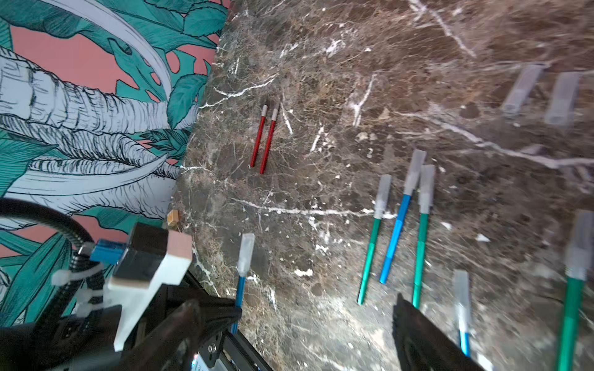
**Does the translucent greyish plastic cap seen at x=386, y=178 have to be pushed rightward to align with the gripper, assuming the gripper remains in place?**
no

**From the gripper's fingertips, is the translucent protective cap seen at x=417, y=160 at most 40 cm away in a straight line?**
yes

